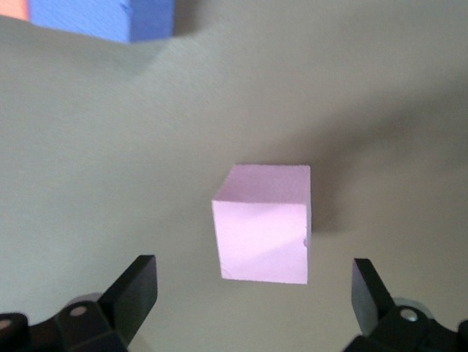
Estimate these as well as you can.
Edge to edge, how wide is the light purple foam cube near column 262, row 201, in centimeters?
6.1 cm
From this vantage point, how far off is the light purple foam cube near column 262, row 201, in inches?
8.2 in
